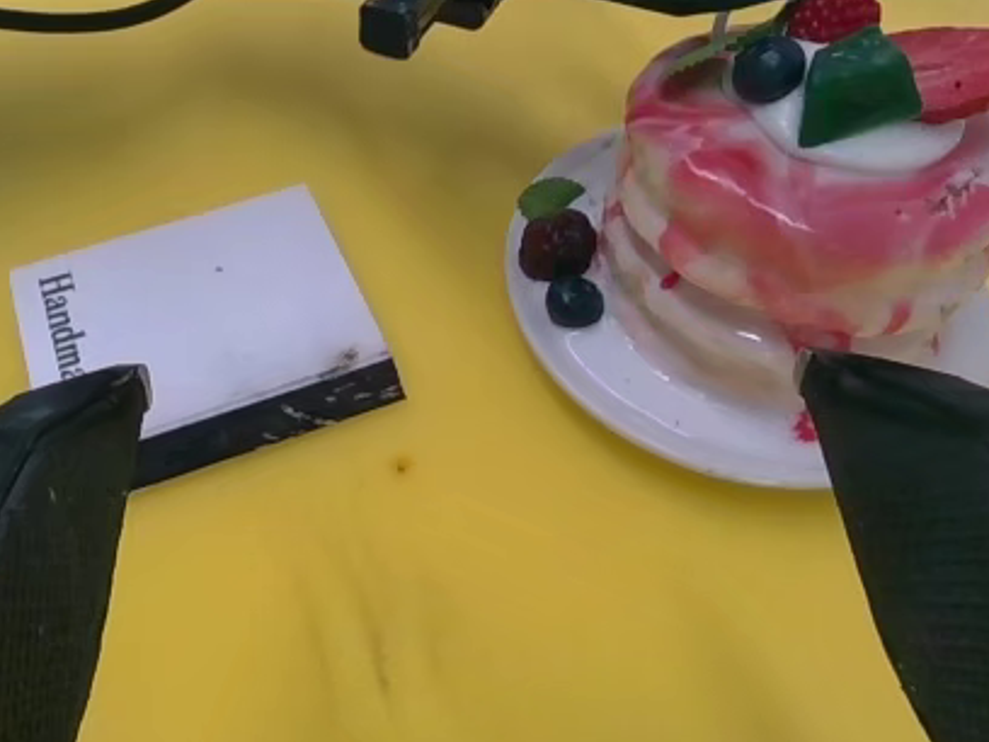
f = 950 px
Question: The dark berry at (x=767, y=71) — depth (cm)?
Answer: 19.3

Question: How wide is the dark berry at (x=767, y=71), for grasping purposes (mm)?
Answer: 15

